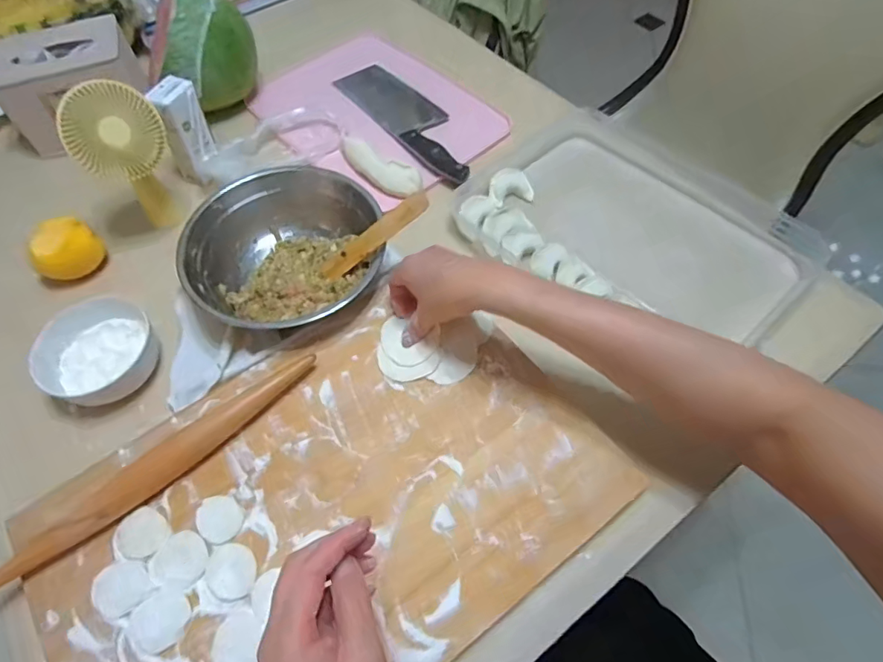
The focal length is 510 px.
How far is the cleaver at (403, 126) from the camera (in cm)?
68.0
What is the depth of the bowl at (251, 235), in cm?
52.5
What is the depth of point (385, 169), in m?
0.62
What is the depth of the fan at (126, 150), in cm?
55.1
